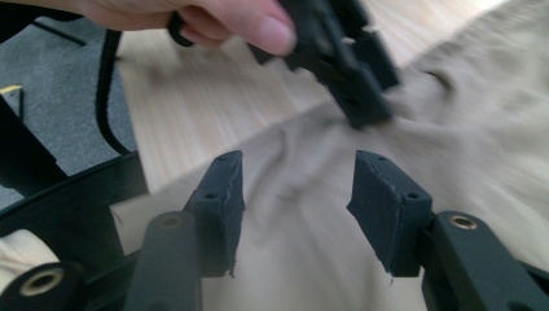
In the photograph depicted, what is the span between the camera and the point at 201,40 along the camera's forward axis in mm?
184

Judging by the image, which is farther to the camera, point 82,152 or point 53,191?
point 82,152

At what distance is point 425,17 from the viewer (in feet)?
0.77

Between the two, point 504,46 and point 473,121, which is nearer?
point 473,121

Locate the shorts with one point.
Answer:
[453,130]

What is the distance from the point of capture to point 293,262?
14.9cm

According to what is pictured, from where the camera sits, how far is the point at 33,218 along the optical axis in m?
0.32

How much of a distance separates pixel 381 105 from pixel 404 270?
0.10 metres

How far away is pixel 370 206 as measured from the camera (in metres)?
0.09

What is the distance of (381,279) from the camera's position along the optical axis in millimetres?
142

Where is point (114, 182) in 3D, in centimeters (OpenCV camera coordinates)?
(-19.3, 3.3, 33.8)

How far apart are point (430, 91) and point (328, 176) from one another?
3.93 inches

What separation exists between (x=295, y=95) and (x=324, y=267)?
11.8 cm

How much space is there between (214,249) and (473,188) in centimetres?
15.7

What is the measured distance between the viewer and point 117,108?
1105 millimetres

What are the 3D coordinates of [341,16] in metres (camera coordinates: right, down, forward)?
(0.042, -0.087, 0.175)

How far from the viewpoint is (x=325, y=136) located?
0.18 meters
